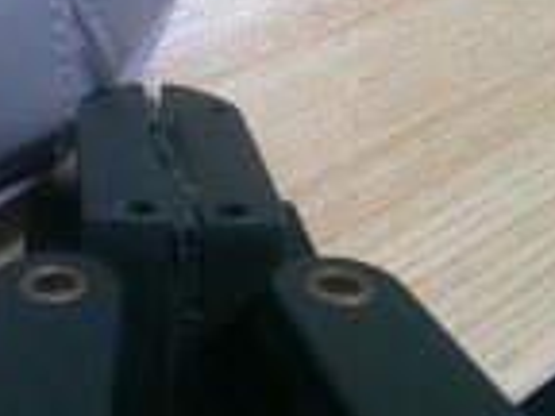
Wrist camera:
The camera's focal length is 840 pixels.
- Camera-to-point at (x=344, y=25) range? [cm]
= 13.9
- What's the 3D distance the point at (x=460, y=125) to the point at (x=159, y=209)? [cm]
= 8.0
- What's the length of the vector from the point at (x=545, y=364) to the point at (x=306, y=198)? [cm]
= 4.8
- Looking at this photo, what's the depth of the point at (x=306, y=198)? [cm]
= 12.8
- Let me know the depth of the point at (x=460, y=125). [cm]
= 14.6
